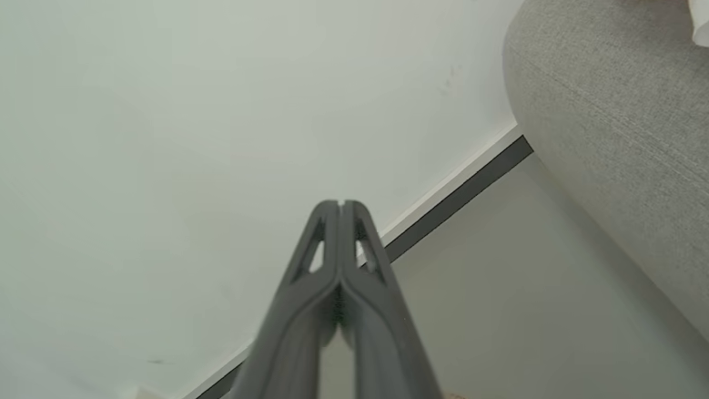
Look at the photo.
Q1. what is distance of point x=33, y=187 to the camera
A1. Its depth is about 70.0 centimetres.

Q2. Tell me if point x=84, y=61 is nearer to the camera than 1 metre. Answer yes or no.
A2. Yes.

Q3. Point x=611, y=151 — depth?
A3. Its depth is about 27.8 centimetres.

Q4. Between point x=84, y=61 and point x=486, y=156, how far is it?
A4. ~62.6 centimetres

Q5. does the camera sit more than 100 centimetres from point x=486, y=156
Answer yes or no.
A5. No.

